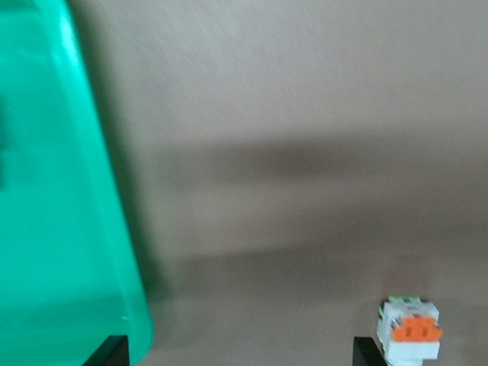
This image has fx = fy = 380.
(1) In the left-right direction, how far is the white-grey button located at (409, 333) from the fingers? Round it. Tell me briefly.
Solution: Best guess: 11 centimeters right.
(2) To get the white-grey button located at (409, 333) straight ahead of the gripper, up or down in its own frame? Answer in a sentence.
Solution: Move the gripper down.
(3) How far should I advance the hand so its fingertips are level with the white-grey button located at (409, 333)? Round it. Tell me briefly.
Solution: 10 centimeters.
